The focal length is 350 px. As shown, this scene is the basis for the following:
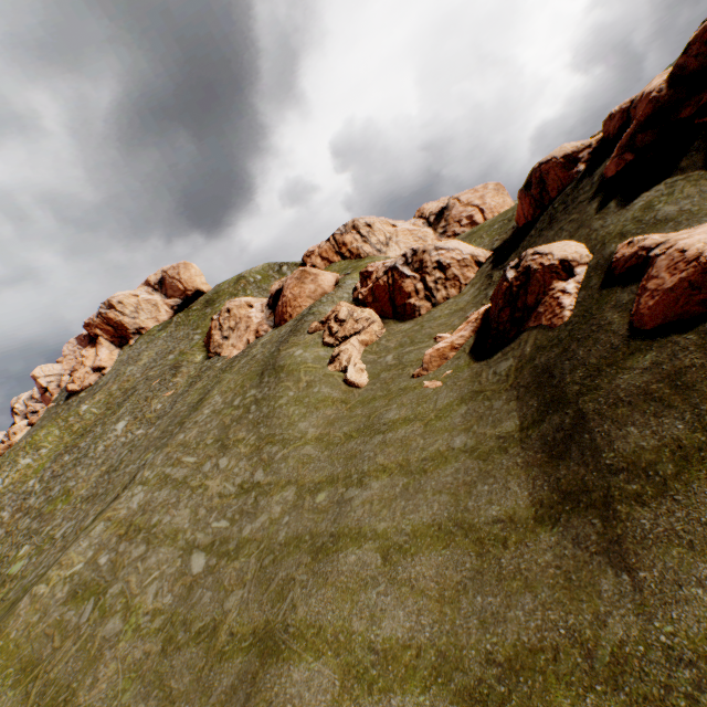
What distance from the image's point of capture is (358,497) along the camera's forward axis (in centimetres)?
1377

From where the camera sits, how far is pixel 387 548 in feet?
35.7

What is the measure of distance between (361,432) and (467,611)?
10659 mm

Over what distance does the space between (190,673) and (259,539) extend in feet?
15.3

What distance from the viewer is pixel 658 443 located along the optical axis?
24.5 ft

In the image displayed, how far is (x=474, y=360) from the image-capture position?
690 inches

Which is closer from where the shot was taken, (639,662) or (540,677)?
(639,662)

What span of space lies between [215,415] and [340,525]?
1894 cm

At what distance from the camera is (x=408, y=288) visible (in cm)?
3091

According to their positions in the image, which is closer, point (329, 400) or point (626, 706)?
point (626, 706)

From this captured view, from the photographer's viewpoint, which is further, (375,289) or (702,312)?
(375,289)

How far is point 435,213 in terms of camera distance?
63000mm

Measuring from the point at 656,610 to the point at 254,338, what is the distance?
42531 mm

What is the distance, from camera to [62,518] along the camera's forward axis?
30391mm

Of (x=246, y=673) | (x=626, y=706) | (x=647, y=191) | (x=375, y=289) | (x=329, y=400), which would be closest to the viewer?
(x=626, y=706)

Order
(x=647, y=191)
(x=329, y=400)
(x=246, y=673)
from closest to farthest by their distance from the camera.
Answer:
1. (x=246, y=673)
2. (x=647, y=191)
3. (x=329, y=400)

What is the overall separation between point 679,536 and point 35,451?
61636mm

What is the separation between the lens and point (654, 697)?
5156 mm

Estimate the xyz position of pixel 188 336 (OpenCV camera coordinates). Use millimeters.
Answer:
(-28849, -2991, 61750)

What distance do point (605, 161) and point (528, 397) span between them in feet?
50.7

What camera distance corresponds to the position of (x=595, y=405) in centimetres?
923

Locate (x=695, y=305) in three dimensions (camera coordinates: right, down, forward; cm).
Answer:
(827, -116, 855)

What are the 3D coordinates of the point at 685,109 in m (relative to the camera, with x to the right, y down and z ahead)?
(13.17, -9.66, 14.02)
